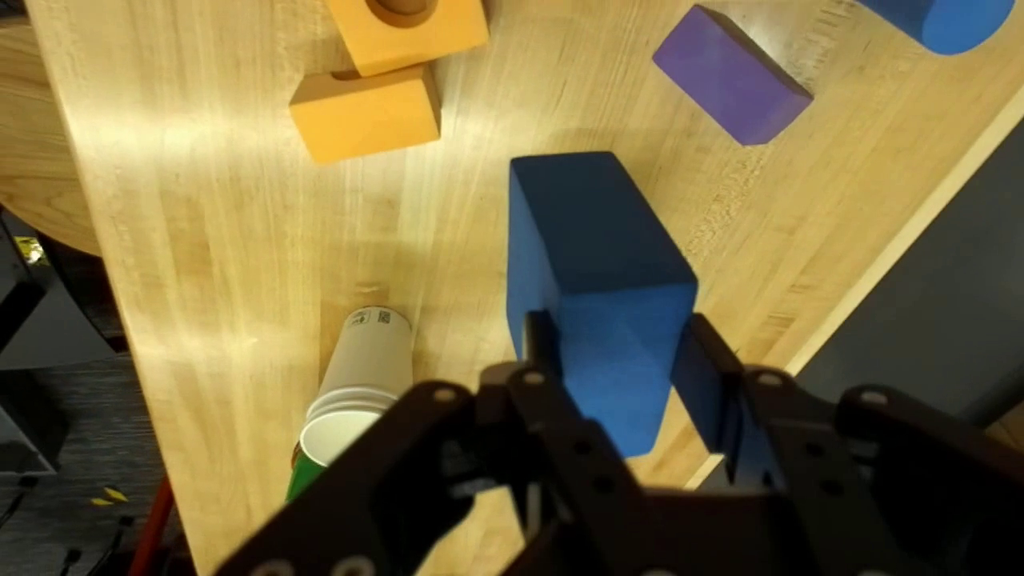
What width must the gripper clear to close on the yellow arched block located at <361, 117>, in cm?
4.0 cm
From where this photo was taken, how far away is the white cup, in cm?
41.6 cm
What's the span of the yellow arched block located at <361, 117> along its longest direction, in cm?
8.0 cm
Calculate the distance from the blue block located at <598, 269> to the white cup located at <368, 378>. Give it in cm.
29.6 cm
